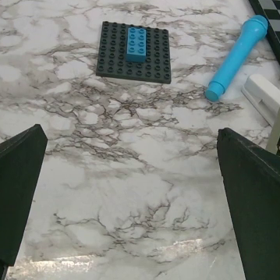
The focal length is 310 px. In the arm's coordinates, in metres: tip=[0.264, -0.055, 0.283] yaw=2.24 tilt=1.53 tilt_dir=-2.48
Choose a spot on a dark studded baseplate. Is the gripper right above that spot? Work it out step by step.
Dark studded baseplate: pixel (112, 52)
Where the gripper would land: (98, 250)
Error right in the image: about -0.004 m
Error up in the image: about 0.313 m
Image right, in the arm's axes = (cos(yaw), sin(yaw)) = (cos(2.24), sin(2.24)) = (-0.620, 0.784)
Image up, in the arm's axes = (-sin(yaw), cos(yaw)) = (-0.784, -0.620)
Move = error right * image right + error up * image up = -0.004 * (-0.620, 0.784) + 0.313 * (-0.784, -0.620) = (-0.243, -0.197) m
Goal = tip + move = (0.264, -0.055) + (-0.243, -0.197) = (0.021, -0.252) m
Distance to move = sqrt((-0.243)^2 + (-0.197)^2) = 0.313 m
Lined up (within 0.02 m)? 0.313 >= 0.02, so no
